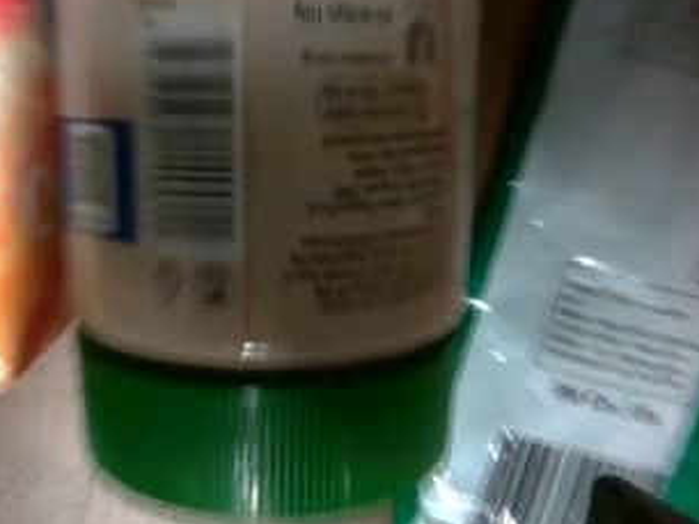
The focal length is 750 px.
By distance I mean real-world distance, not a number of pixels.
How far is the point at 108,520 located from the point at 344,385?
0.102 m

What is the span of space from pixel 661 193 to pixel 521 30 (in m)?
0.043

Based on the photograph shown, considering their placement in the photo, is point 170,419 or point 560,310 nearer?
point 170,419

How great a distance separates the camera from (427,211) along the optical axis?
0.105m

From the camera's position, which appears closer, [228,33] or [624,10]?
[228,33]

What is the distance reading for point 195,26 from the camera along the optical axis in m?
0.091

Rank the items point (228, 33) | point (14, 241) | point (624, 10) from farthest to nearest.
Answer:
point (624, 10) > point (14, 241) > point (228, 33)

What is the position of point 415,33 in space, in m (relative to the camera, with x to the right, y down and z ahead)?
(0.008, -0.030, 0.099)

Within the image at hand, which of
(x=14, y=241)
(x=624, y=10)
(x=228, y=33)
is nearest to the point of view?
(x=228, y=33)

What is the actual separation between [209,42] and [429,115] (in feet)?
0.102

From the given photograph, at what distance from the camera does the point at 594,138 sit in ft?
0.509

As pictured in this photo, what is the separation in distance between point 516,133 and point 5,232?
0.336 ft

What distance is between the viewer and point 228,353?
0.099 m

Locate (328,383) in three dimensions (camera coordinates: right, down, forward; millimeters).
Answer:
(-3, 17, 102)

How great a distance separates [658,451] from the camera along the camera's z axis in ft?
0.541

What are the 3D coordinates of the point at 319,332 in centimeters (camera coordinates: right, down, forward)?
(-0.4, 1.0, 10.0)

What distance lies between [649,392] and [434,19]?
10.0 cm

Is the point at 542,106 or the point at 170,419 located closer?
the point at 170,419

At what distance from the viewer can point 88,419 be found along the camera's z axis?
116 millimetres

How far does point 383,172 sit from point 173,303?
0.033m

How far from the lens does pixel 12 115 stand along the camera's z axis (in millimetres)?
107

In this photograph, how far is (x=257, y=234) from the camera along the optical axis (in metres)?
0.096

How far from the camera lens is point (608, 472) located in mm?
165
